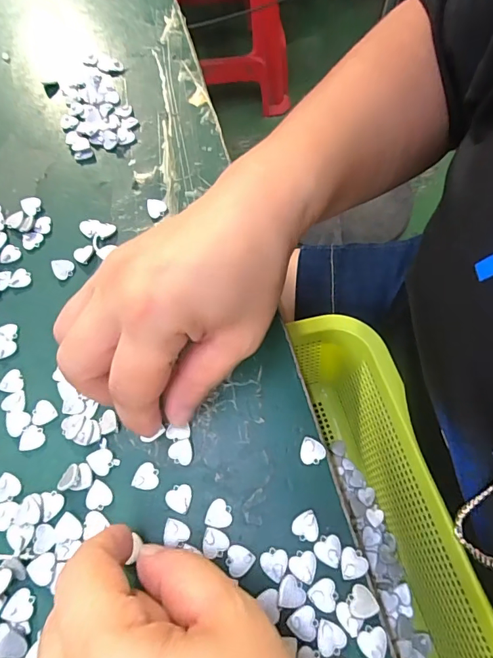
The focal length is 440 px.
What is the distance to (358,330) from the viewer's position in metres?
0.30

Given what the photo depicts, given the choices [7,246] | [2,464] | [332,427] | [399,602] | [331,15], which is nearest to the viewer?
[2,464]

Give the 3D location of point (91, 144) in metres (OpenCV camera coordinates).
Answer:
(-0.106, -0.127, 0.292)

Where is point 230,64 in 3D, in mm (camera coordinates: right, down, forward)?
(-41, -700, 1097)

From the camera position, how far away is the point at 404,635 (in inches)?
11.39

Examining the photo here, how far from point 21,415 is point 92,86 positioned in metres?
0.24

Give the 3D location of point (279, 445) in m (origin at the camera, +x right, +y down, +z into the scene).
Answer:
(0.017, 0.057, 0.222)

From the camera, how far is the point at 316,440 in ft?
0.72

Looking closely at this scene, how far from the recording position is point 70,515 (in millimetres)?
213

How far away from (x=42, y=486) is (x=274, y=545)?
11.4 cm

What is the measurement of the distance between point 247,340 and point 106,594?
3.96 inches

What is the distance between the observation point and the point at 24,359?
0.792 feet

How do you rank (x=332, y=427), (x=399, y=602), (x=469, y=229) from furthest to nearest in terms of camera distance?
(x=332, y=427) → (x=399, y=602) → (x=469, y=229)

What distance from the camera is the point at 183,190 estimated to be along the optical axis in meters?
0.28

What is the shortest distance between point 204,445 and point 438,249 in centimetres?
14.3

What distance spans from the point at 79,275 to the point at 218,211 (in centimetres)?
11.6

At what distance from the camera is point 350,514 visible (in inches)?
12.37

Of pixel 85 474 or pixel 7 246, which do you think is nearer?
pixel 85 474

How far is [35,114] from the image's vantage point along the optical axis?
0.30 m

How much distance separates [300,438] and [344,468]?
126mm

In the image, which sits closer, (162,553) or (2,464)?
(162,553)

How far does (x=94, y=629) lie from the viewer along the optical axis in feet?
0.45

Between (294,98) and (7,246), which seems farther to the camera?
(294,98)
